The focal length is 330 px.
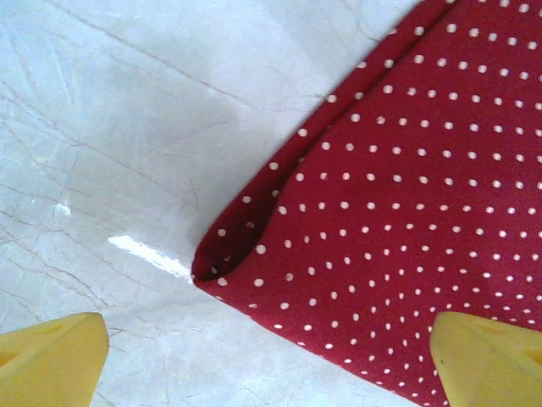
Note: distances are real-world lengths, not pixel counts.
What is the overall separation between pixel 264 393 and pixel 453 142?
6.12 inches

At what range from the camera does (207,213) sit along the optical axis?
5.19 inches

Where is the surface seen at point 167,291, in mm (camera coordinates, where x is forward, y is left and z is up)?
(139, 41, -36)

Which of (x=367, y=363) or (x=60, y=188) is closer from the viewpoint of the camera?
(x=60, y=188)

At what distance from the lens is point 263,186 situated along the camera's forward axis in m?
0.132

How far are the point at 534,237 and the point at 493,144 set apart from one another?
0.195 feet

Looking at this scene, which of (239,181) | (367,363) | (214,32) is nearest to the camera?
(214,32)

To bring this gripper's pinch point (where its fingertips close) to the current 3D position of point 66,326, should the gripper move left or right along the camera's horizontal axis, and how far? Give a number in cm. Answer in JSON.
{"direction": "left", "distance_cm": 4.9}

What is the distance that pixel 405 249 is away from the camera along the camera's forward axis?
15.7 centimetres

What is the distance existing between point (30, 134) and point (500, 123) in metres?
0.187

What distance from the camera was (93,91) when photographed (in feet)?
0.350

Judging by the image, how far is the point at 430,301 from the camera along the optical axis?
0.558 feet

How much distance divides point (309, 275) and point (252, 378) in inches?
2.89

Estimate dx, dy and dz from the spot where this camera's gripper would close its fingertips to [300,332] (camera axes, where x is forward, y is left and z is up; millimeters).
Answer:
(44, -13, -17)

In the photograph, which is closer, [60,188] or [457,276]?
[60,188]

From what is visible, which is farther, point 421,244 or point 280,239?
point 421,244

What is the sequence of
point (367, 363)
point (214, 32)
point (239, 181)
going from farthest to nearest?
point (367, 363) > point (239, 181) > point (214, 32)

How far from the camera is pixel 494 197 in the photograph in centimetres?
15.7

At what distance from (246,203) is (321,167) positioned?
3.3 cm

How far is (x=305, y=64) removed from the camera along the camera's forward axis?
0.122m

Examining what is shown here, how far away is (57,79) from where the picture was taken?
10.3 cm

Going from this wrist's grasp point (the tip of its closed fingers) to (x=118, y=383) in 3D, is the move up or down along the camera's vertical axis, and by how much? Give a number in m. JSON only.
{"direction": "down", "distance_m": 0.045}

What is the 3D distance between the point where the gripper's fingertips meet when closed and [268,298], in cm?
3.5

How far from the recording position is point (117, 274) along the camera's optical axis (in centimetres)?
13.0

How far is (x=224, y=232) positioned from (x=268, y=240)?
0.019 metres

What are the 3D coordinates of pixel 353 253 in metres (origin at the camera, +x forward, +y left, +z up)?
(0.147, -0.039, -0.022)

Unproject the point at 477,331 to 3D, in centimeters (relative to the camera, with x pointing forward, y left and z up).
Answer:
(7.7, -4.9, -2.9)
